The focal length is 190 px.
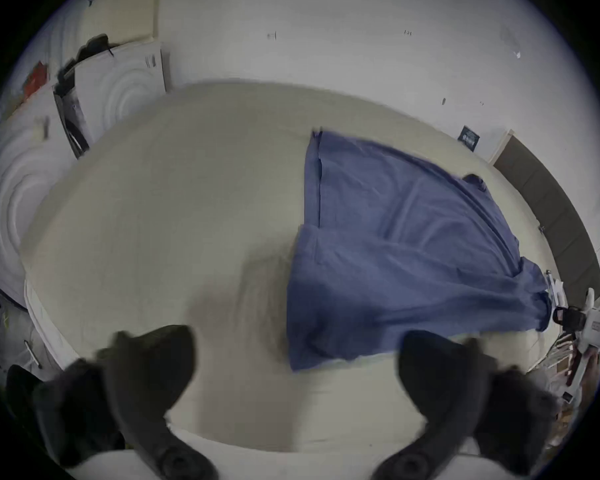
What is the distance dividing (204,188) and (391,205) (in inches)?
10.23

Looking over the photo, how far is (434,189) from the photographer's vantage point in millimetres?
298

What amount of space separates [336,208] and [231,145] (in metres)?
0.214

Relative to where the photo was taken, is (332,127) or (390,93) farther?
(390,93)

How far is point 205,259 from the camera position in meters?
0.171

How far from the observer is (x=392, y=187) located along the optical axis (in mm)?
273

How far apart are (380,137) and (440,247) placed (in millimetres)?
329

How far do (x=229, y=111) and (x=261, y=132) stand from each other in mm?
174

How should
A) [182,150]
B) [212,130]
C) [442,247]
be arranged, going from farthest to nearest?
[212,130], [182,150], [442,247]

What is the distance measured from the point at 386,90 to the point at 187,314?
46.82 inches

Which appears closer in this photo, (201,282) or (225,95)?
(201,282)

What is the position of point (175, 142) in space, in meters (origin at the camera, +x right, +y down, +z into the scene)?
(-0.246, -0.196, 0.287)

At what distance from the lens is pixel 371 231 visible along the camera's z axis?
0.217 m

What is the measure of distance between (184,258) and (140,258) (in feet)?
0.197

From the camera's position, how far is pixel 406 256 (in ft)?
0.649

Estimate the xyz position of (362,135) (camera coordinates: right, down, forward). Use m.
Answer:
(0.148, -0.249, 0.386)

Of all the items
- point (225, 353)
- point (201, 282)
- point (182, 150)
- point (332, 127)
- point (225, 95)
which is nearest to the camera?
point (225, 353)

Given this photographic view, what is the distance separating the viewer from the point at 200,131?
1.034 ft

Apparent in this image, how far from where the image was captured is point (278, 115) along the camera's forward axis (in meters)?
0.391

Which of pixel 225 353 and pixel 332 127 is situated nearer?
pixel 225 353

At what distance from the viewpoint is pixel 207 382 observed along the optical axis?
0.116 meters

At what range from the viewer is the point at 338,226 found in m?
0.215

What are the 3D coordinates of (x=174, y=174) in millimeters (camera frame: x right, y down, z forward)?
(-192, -101, 234)
